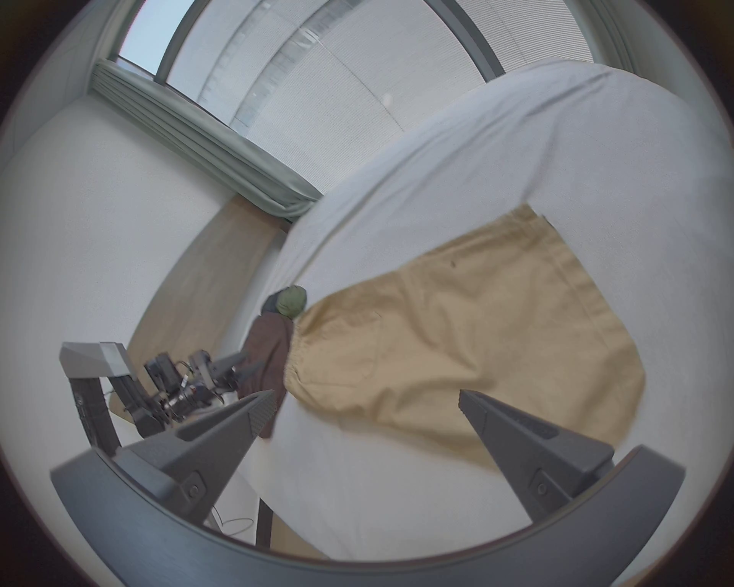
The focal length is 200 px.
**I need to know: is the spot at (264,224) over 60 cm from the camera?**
yes

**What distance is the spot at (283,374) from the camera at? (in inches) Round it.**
roughly 17 in

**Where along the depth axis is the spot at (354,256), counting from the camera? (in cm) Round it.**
roughly 49 cm

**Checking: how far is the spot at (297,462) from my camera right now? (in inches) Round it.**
roughly 11 in

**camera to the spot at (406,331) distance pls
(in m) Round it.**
roughly 0.26 m

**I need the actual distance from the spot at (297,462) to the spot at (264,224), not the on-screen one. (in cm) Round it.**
roughly 135 cm

